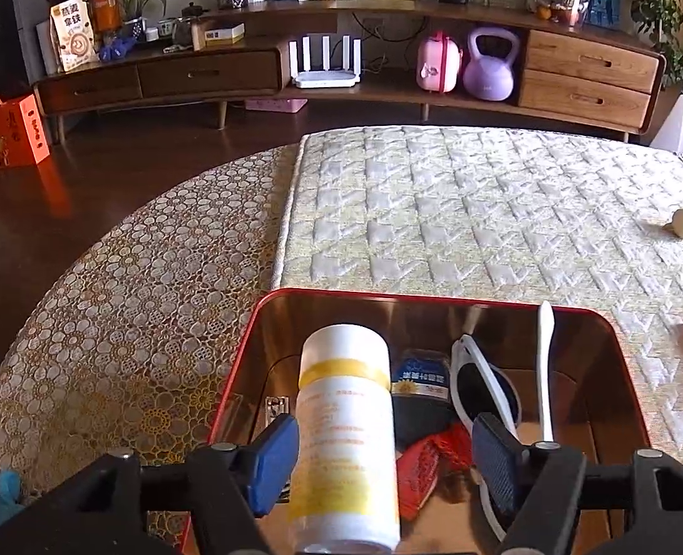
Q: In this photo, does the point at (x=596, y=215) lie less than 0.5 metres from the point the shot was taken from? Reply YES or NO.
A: YES.
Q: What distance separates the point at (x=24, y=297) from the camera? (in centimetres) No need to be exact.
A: ~111 centimetres.
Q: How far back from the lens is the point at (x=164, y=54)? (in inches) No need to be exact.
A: ~61 inches.
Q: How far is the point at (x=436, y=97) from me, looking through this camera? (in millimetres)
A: ~1549 millimetres.
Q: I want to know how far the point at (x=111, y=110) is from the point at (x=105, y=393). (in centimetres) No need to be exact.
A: ~218 centimetres.
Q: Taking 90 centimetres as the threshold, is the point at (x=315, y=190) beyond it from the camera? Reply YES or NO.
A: NO.
